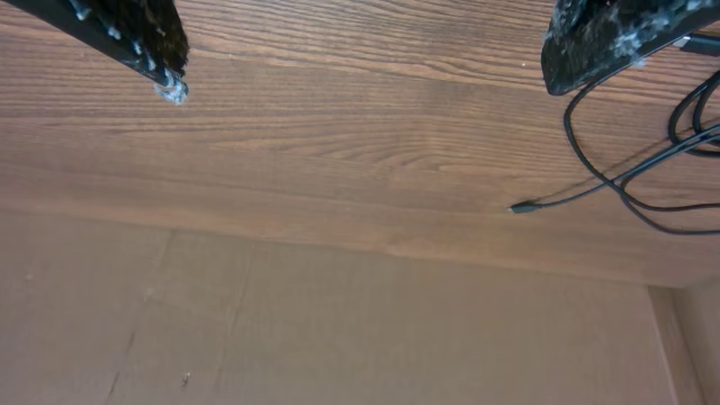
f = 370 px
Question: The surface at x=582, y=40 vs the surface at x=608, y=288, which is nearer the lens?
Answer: surface at x=582, y=40

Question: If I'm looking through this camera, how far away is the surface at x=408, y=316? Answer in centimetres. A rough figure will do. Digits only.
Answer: 57

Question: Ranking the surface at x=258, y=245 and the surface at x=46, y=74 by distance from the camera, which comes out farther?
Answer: surface at x=258, y=245

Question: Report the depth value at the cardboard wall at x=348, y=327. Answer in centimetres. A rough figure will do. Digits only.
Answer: 56

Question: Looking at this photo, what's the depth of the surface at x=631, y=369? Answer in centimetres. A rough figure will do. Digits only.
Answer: 55

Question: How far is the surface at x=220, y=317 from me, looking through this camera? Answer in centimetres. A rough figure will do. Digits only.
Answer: 56

